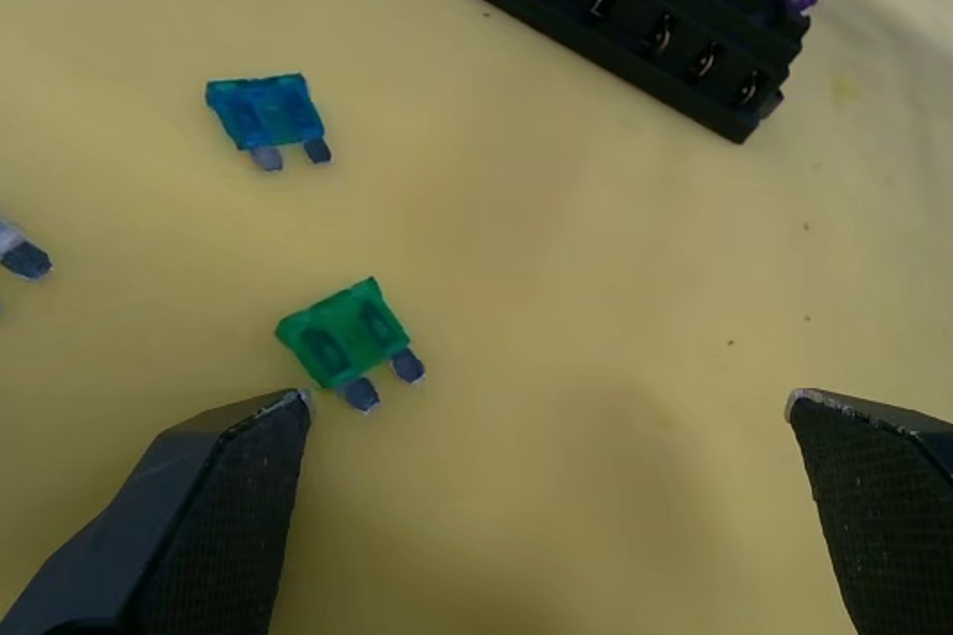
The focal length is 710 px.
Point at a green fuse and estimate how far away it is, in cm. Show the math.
Position in the image: (347, 337)
Edges: (322, 301), (378, 396)
Apparent span = sqrt((378 - 322)**2 + (396 - 301)**2) = 110 px
True span ~ 1.7 cm
Depth = focal length * true span / apparent span = 710 * 1.7 / 110 = 11.0 cm
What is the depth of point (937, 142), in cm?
25.5
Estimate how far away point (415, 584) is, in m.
0.099
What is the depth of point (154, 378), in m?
0.098
